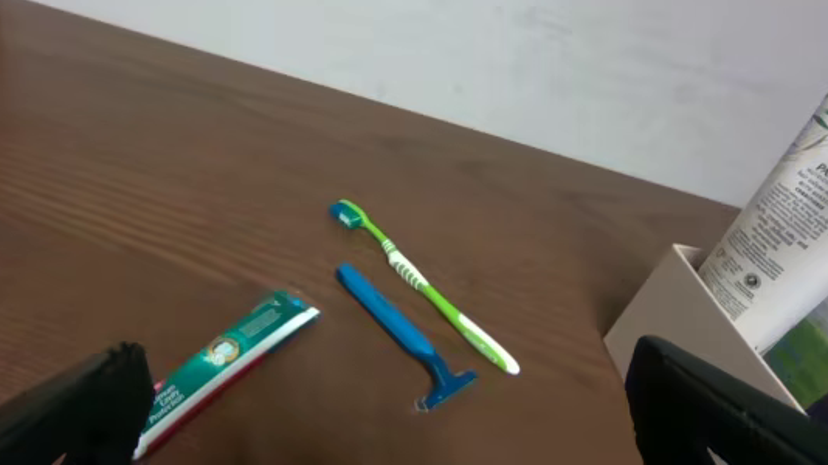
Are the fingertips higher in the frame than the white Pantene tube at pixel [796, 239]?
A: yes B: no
B
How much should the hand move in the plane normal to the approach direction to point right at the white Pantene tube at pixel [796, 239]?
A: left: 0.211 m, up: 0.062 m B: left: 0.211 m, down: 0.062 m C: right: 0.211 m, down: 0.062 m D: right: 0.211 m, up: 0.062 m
C
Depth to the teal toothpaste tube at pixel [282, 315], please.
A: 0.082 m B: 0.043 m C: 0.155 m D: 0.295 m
D
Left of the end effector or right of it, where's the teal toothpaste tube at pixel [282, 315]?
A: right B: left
B
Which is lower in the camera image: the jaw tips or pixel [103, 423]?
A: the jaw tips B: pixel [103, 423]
B
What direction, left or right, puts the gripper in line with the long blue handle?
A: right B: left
A
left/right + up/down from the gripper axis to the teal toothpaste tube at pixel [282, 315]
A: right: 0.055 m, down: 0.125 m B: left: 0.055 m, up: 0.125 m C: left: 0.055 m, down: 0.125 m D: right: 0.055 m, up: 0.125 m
C
